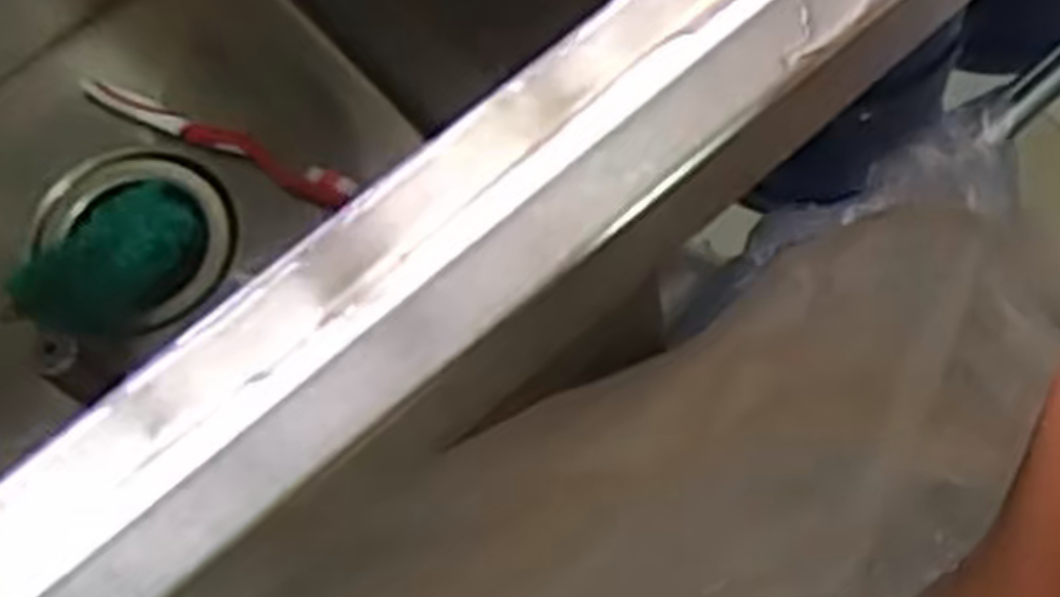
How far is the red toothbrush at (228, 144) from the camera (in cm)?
76.4
